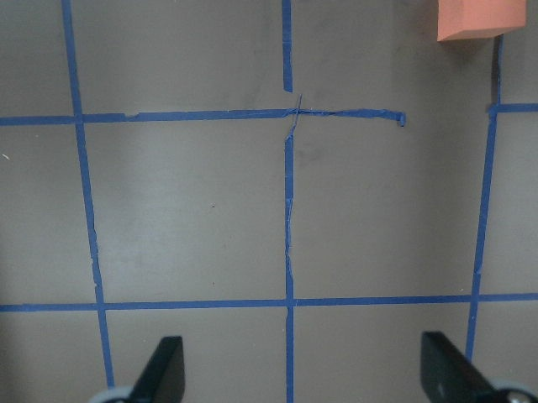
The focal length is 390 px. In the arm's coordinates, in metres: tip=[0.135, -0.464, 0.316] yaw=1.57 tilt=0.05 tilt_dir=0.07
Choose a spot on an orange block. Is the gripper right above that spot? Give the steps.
Orange block: at (464, 18)
Where the gripper would land: (281, 211)
Gap right in the image ≈ 0.179 m
Gap up in the image ≈ 0.195 m
Image right, in the arm's axes = (cos(yaw), sin(yaw)) = (cos(1.57), sin(1.57)) = (0.001, 1.000)
Image up, in the arm's axes = (-sin(yaw), cos(yaw)) = (-1.000, 0.001)
Move = gap right × image right + gap up × image up = 0.179 × (0.001, 1.000) + 0.195 × (-1.000, 0.001) = (-0.195, 0.179) m
New position = tip + move = (0.135, -0.464) + (-0.195, 0.179) = (-0.060, -0.285) m
Length of the move = √((-0.195)² + 0.179²) = 0.265 m
Lined up (within 0.02 m)? 0.265 ≥ 0.02, so no
